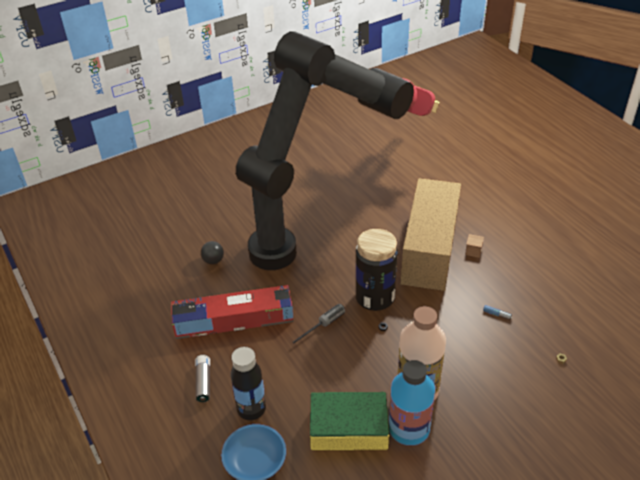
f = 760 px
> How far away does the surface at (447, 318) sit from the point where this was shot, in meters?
1.191
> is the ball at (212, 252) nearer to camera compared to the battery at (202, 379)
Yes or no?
No.
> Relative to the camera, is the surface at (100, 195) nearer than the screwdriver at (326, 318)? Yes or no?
No.
